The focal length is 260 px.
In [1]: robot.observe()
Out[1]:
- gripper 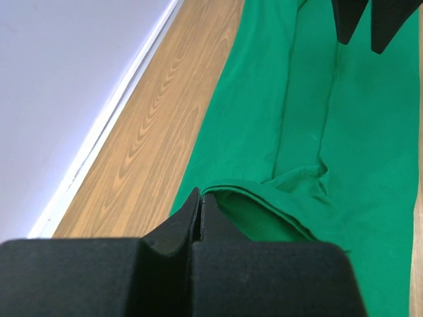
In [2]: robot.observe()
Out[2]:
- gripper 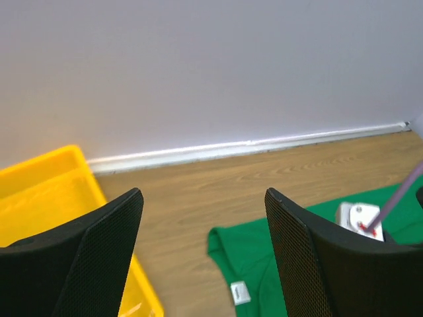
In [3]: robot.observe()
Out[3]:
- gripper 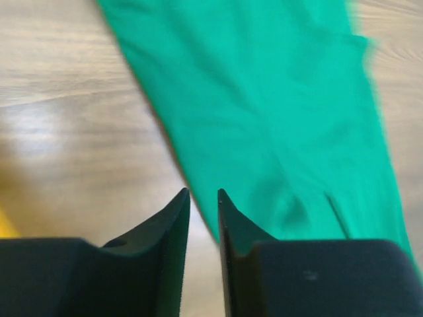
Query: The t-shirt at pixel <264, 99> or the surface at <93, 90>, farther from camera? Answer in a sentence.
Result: Comparing the t-shirt at pixel <264, 99> with the surface at <93, 90>, the object at greater depth is the t-shirt at pixel <264, 99>.
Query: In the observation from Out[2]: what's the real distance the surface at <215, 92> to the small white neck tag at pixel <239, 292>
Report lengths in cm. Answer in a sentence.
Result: The actual distance between the surface at <215, 92> and the small white neck tag at pixel <239, 292> is close to 37.3 centimetres.
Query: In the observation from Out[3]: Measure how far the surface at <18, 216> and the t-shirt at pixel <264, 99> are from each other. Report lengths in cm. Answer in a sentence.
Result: The t-shirt at pixel <264, 99> lies at a distance from the surface at <18, 216> of about 21.4 centimetres.
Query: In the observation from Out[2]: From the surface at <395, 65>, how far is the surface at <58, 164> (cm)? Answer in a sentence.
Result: The Euclidean distance from the surface at <395, 65> to the surface at <58, 164> measures 77.1 centimetres.
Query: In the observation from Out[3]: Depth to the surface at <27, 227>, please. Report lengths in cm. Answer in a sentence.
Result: The photo places the surface at <27, 227> at a depth of 17.5 centimetres.
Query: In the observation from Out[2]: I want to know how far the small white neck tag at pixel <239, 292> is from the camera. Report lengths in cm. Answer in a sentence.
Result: The photo places the small white neck tag at pixel <239, 292> at a depth of 44.0 centimetres.
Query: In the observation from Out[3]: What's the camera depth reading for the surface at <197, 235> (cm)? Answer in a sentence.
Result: The distance from the camera to the surface at <197, 235> is 23.8 centimetres.
